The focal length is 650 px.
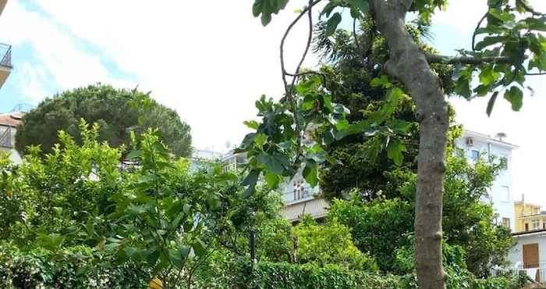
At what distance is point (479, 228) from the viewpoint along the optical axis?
1579 centimetres

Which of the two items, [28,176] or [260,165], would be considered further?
[28,176]

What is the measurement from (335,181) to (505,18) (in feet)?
60.6

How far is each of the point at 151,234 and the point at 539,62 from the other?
5.32 feet

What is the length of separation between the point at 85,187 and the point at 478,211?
31.5 feet

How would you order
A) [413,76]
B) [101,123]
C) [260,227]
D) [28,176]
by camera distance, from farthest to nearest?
[101,123] > [260,227] > [28,176] > [413,76]

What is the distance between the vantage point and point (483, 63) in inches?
93.4

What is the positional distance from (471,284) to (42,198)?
702cm

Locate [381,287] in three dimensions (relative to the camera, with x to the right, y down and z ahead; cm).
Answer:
(160, 211, 958)

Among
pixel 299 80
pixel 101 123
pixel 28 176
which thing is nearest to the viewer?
pixel 299 80

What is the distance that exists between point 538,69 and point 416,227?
2.75ft

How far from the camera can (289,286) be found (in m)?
8.30

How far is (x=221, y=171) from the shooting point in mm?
3186

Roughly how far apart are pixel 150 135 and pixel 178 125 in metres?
24.8

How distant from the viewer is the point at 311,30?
2.38 meters

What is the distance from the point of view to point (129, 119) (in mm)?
25219

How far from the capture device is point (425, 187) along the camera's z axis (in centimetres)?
190

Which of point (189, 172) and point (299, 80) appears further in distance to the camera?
point (189, 172)

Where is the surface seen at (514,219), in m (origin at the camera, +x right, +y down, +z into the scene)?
(15.84, 4.94, 42.69)

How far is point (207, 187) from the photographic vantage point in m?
3.22

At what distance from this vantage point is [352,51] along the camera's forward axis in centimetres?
2220

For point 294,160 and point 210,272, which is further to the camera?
point 210,272

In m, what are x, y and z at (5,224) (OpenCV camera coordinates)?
(-3.59, 1.08, 8.75)
